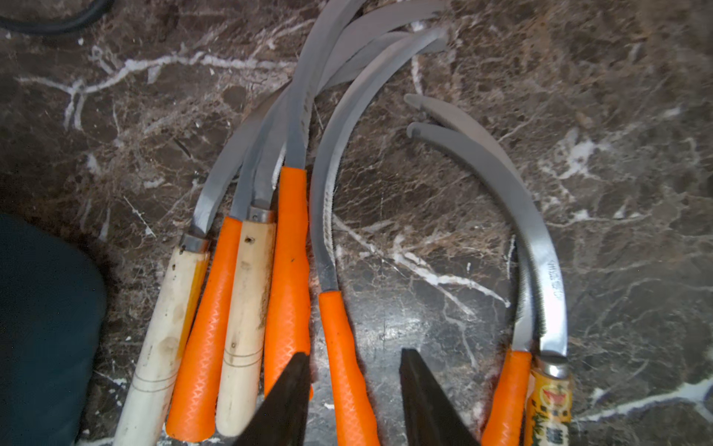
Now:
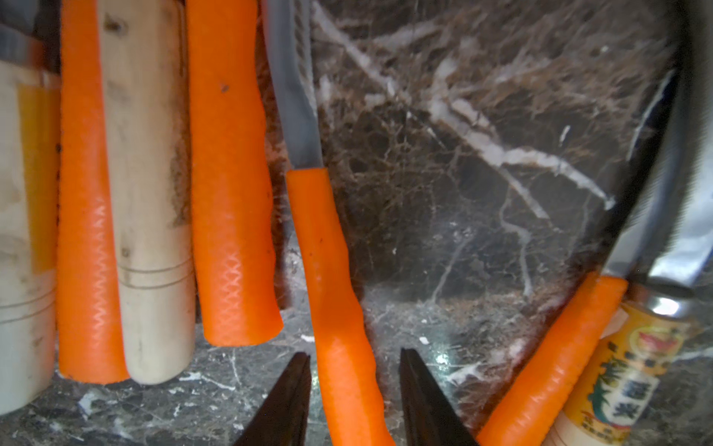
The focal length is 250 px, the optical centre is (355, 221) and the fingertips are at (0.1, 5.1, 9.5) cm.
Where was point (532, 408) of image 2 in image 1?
out of view
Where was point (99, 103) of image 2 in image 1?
[232, 269]
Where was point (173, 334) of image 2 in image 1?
[248, 399]
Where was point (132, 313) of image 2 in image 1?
[229, 383]
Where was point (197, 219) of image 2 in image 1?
[269, 323]
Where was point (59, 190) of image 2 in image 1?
[197, 310]
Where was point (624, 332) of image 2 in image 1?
[536, 391]
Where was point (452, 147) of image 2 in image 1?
[408, 276]
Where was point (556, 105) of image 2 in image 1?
[459, 253]
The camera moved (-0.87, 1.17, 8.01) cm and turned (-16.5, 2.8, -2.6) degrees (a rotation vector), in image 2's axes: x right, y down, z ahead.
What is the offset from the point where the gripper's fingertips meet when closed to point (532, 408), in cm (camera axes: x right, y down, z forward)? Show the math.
Same point in image 1: out of view, so can't triangulate
Depth by eye ≈ 11.6 cm
Right of the camera ≈ 8.2 cm
Down from the camera ≈ 8.1 cm
Offset = (right, down, depth) - fingertips = (8.2, 8.1, 11.6) - (0.1, 5.1, 9.5) = (8.1, 3.0, 2.1) cm
Is that point where the fingertips would close? no
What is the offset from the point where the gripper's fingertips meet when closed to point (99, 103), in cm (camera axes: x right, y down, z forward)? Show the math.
Same point in image 1: (232, 269)
Lens distortion: small
Without the rotation = (232, 269) rotated by (16.5, -2.8, 2.6) degrees = (217, 191)
Parallax in x = 217 - 99 = 118 px
Pixels from centre = 217 - 355 = -138 px
Depth = (focal length * move right - pixels from centre * move ahead) / parallax = (250 * (-0.87) - (-138) * 8.01) / 118 = (-217.5 - (-1105.38)) / 118 = 887.88 / 118 = 7.5 cm
Right of the camera ≈ -7.7 cm
Down from the camera ≈ -3.4 cm
Offset = (right, down, depth) - fingertips = (-7.7, -3.4, 7.5) - (0.1, 5.1, 9.5) = (-7.8, -8.5, -2.0) cm
Is that point where the fingertips would close? no
